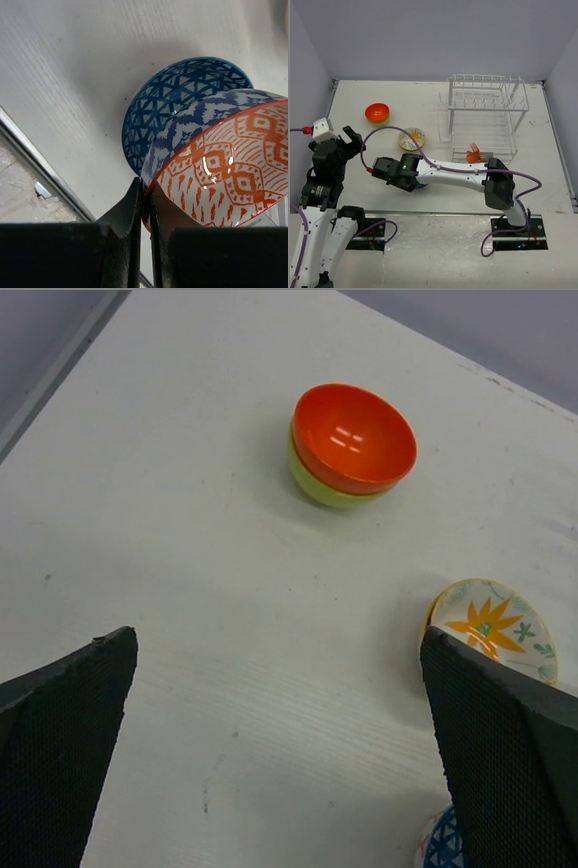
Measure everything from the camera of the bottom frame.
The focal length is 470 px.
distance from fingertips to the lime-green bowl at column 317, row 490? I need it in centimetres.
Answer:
About 28.5 cm.
